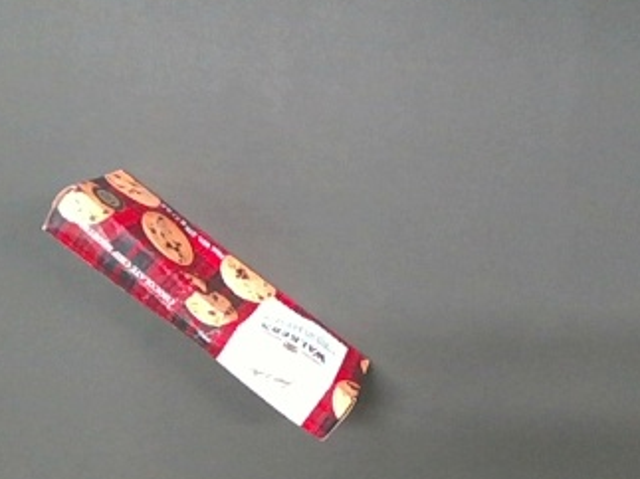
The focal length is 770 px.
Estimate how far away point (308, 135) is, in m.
0.548
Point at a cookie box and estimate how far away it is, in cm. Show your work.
Pixel: (109, 218)
Endpoints: (70, 188), (352, 407)
Apparent size = sqrt((352 - 70)^2 + (407 - 188)^2) = 357 px
Real size: about 24.7 cm
Distance = focal length * real size / apparent size = 770 * 24.7 / 357 = 53.3 cm
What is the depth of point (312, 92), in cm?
54.1
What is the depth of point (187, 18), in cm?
53.0
